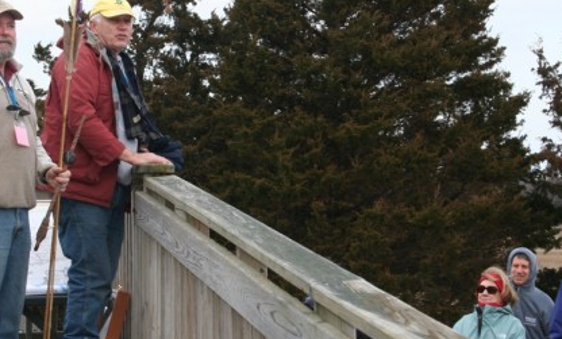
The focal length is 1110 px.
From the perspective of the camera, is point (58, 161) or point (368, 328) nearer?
point (368, 328)

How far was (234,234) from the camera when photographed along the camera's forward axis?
3.88m

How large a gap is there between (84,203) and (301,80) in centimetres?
2774

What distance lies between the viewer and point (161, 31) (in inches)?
1558

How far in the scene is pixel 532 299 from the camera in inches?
283

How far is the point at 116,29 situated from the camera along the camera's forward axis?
216 inches

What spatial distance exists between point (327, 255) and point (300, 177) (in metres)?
2.30

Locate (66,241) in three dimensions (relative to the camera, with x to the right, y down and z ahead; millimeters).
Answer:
(-1049, 351, 5489)

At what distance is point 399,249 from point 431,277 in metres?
1.58

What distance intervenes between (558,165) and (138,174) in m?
27.2

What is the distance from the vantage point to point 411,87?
32203 mm

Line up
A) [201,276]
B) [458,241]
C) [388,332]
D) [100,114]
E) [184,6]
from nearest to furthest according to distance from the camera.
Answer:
[388,332], [201,276], [100,114], [458,241], [184,6]

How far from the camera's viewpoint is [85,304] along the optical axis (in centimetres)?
550

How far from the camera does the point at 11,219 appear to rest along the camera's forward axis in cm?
473

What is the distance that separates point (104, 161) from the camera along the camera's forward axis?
211 inches

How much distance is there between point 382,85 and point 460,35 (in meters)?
2.73

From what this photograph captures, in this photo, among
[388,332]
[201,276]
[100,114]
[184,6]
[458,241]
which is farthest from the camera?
[184,6]

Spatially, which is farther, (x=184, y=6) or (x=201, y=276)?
(x=184, y=6)

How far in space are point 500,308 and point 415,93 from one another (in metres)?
26.2

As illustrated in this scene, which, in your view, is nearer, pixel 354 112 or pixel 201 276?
pixel 201 276

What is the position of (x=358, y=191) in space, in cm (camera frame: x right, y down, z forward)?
(226, 63, 3229)

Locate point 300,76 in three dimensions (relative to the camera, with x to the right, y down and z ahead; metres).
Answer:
(0.57, -2.73, 32.62)

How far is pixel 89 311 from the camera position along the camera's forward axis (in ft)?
18.2
